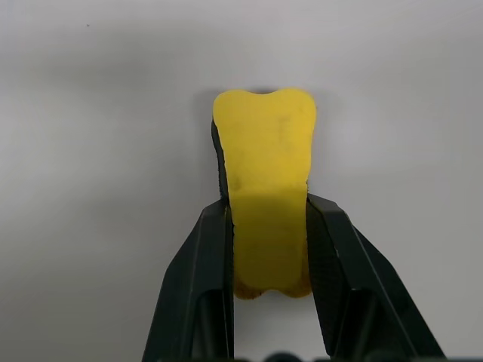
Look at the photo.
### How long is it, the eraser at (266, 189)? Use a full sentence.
At its longest, the eraser at (266, 189) measures roughly 2.4 in.

